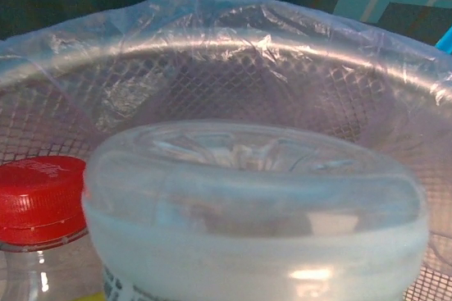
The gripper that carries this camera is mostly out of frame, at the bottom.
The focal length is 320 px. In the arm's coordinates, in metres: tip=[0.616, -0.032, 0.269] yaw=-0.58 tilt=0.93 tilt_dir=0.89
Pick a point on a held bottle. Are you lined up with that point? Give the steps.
Held bottle: at (253, 252)
Where the gripper would land if it went straight down: (233, 295)
Gap right in the image ≈ -0.003 m
Gap up in the image ≈ 0.003 m
Image right, in the arm's axes = (cos(yaw), sin(yaw)) = (cos(-0.58), sin(-0.58)) = (0.836, -0.548)
Image up, in the arm's axes = (-sin(yaw), cos(yaw)) = (0.548, 0.836)
Move = gap right × image right + gap up × image up = -0.003 × (0.836, -0.548) + 0.003 × (0.548, 0.836) = (-0.001, 0.004) m
New position = tip + move = (0.616, -0.032) + (-0.001, 0.004) = (0.615, -0.028) m
Distance to move = √((-0.001)² + 0.004²) = 0.004 m
Lined up (within 0.02 m)? 0.004 < 0.02, so yes
